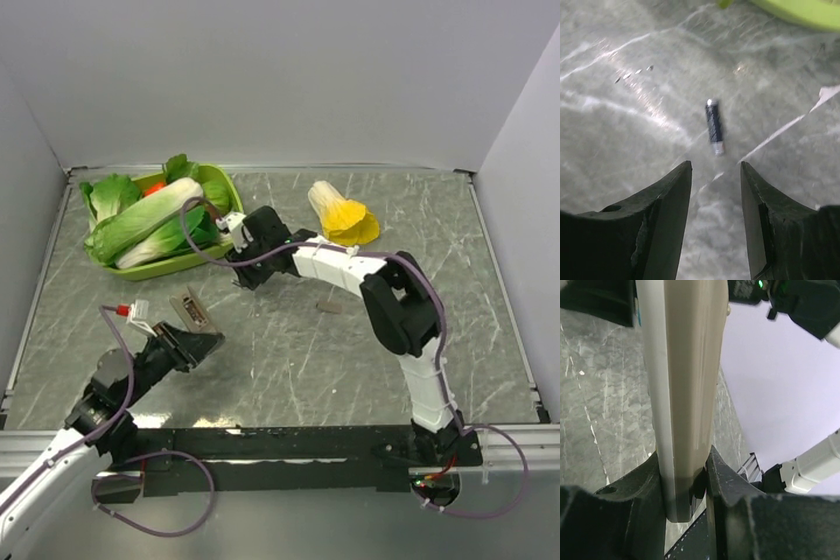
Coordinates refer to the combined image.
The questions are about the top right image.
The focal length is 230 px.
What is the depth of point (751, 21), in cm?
16.5
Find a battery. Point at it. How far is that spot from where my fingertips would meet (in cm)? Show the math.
Where the fingertips would meet: at (714, 167), depth ≈ 14.9 cm
Battery: at (714, 126), depth ≈ 17.9 cm
Forward = object depth − fingertip depth = 17.9 − 14.9 = 3.0 cm
Right of the fingertips ≈ -0.1 cm
Down from the fingertips ≈ -2.8 cm
Straight-line distance = √(forward² + right² + down²) = √(3.0² + (-0.1)² + (-2.8)²) = 4.1 cm
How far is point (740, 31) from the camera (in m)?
0.167
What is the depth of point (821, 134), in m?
0.176
